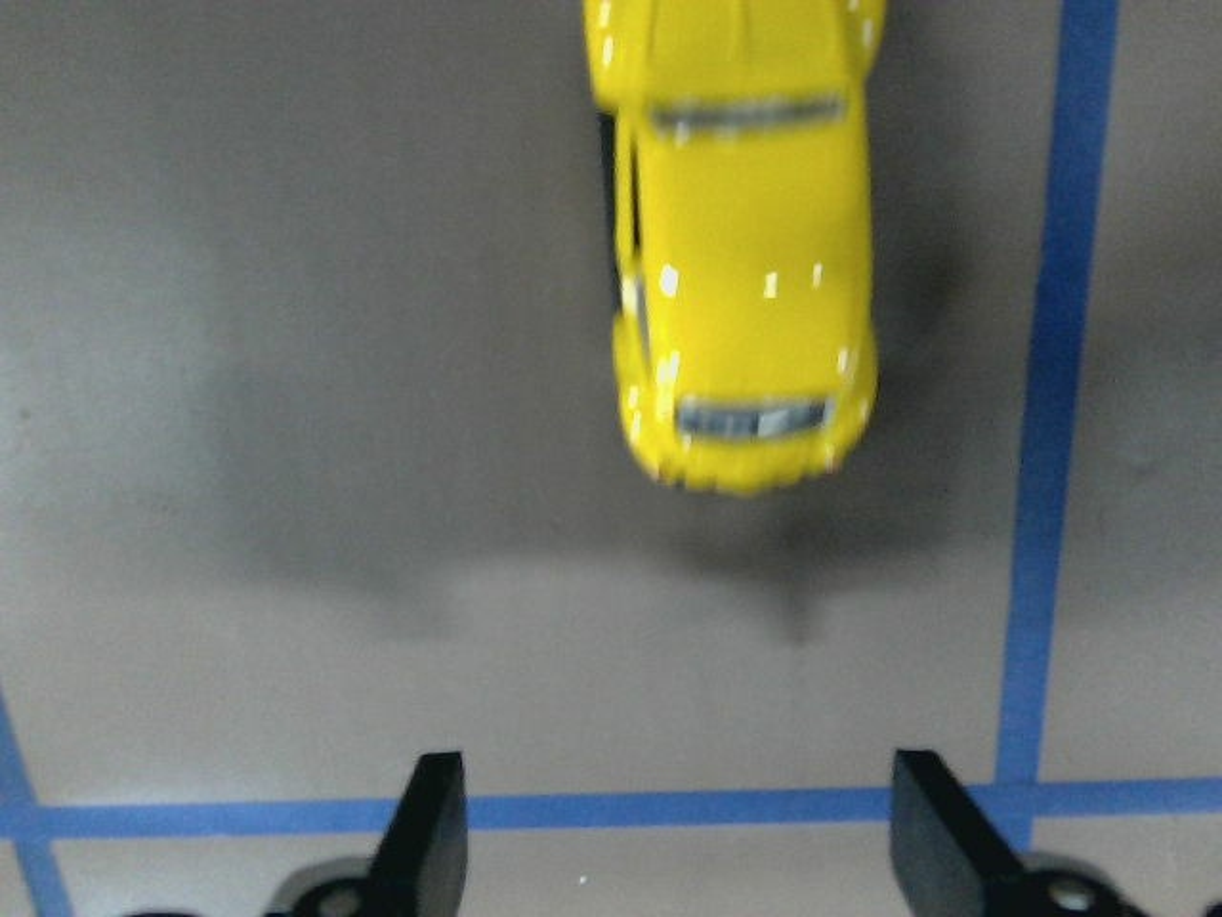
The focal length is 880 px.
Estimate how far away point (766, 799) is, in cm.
22.2
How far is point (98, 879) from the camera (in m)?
0.237
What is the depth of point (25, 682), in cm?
21.9
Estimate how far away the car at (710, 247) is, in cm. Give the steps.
True size ~ 4.5 cm
Edges: (613, 247), (871, 247)
Size in the image = 871 - 613 = 258 px
Depth = focal length * true size / size in the image = 880 * 4.5 / 258 = 15.3 cm
